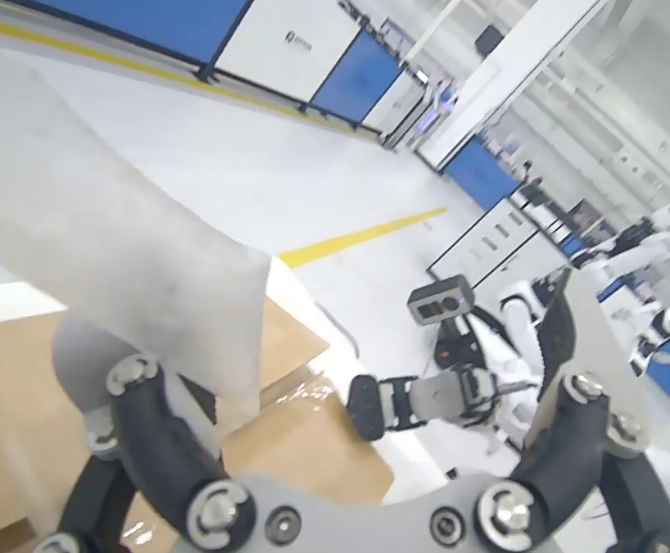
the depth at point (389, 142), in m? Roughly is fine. 5.66 m
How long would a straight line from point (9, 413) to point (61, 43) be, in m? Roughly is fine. 2.46 m
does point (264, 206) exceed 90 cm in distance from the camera yes
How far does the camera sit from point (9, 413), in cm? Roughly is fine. 20 cm
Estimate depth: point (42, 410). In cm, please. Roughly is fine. 21 cm
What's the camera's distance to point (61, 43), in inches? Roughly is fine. 76 in
